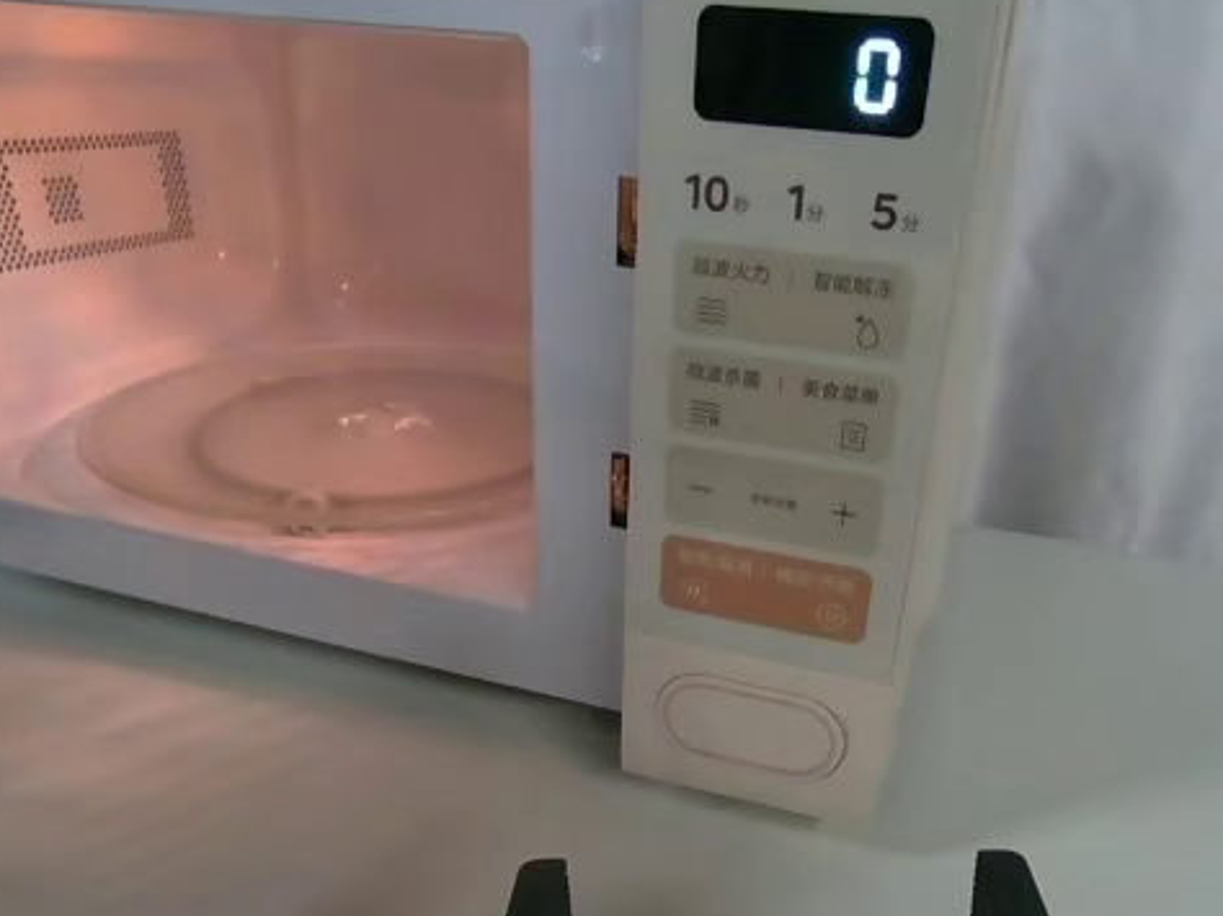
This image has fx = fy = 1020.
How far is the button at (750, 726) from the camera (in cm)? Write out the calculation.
Physical size: about 5.7 cm
Endpoints: (659, 703), (844, 750)
Apparent size = sqrt((844 - 659)^2 + (750 - 703)^2) = 191 px
Distance from the camera = focal length * physical size / apparent size = 1020 * 5.7 / 191 = 30.4 cm
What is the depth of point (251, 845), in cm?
30.1
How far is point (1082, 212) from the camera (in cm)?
55.6
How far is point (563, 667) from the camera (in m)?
0.322
